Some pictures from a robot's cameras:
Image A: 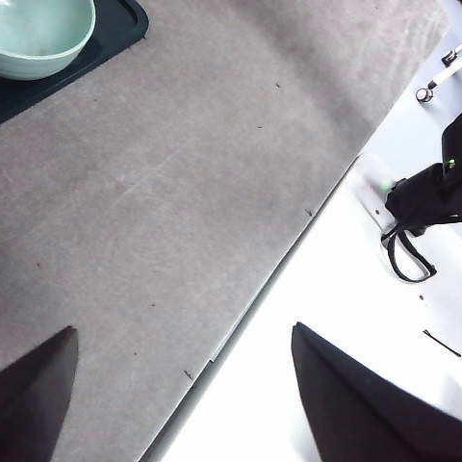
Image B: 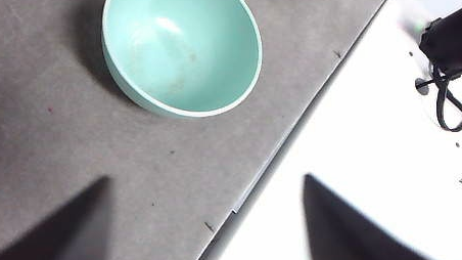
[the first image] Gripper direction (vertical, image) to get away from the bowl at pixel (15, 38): down.
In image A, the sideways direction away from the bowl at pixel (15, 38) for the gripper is right.
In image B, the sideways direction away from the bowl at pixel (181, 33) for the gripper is right.
